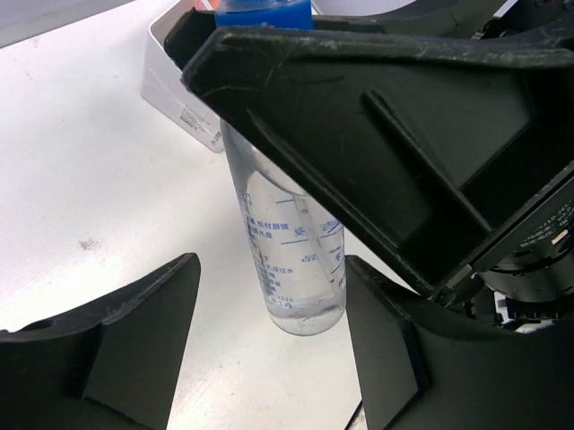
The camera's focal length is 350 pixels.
From the look of it, pixel (242, 234) is 52.4 cm from the camera.
Along the camera's viewing axis, pixel (465, 144) is 8.5 cm out.
The distance separating pixel (512, 263) and pixel (465, 144) is roughly 10.3 cm.
